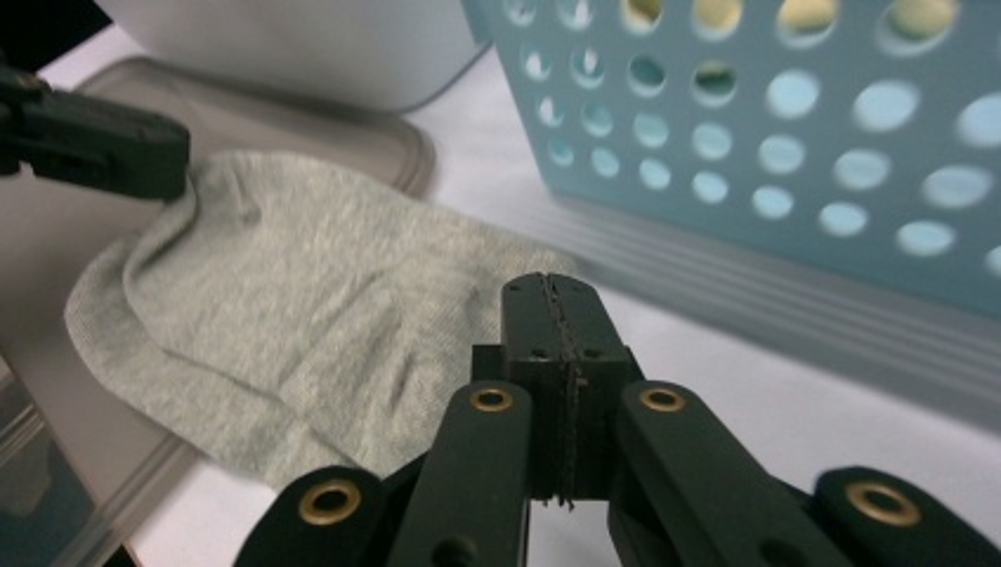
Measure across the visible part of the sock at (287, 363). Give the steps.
Actual span ≈ 9.7 cm
Opposite edges: (244, 470), (365, 175)
Span in pixels = √((365 − 244)² + (470 − 175)²) = 319 px
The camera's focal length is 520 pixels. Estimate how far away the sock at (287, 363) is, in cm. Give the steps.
Depth = focal length × actual span / span in pixels = 520 × 9.7 / 319 = 15.8 cm
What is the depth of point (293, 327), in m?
0.153
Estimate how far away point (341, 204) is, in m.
0.172
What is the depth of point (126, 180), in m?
0.166
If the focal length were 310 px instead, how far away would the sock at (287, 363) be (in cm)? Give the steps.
Depth = focal length × actual span / span in pixels = 310 × 9.7 / 319 = 9.4 cm
